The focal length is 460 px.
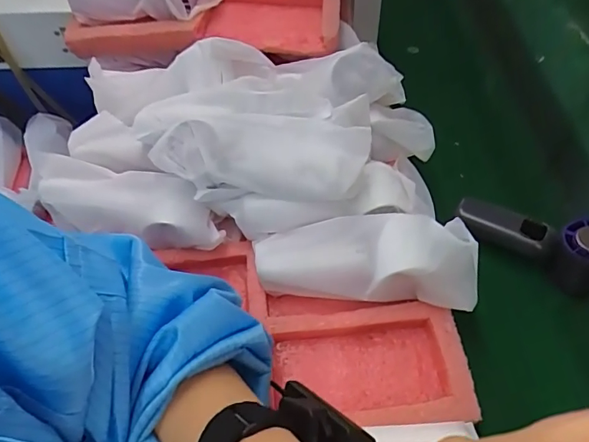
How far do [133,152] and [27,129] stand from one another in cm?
45.5

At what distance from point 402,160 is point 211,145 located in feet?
0.659

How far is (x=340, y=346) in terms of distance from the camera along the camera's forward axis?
400mm

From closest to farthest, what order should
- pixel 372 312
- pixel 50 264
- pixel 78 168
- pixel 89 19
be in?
pixel 50 264 → pixel 372 312 → pixel 78 168 → pixel 89 19

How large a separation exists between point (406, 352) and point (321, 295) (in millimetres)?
89

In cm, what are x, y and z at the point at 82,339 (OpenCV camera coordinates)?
(-9.6, 5.3, 21.4)

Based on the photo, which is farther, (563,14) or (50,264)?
(563,14)

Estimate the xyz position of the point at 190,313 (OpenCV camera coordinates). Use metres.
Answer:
(-0.066, 0.059, 0.297)

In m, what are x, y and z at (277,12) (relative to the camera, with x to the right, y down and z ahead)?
(-0.020, -0.261, 0.578)

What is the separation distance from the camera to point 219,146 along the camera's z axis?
1.338 ft

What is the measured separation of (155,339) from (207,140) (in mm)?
189

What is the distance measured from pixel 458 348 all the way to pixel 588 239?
0.163 metres

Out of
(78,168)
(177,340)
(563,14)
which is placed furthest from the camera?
(563,14)

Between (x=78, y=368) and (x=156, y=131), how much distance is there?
28.8cm

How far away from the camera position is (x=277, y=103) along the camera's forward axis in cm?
42.9

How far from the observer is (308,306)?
0.414 m

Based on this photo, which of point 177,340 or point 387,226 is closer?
point 177,340

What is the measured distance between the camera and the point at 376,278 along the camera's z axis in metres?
0.385

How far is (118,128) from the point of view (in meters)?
0.476

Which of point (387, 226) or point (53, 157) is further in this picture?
point (53, 157)

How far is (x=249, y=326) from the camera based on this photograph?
1.074 feet

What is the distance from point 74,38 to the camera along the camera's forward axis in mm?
574

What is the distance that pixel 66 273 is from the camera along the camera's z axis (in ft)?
0.712
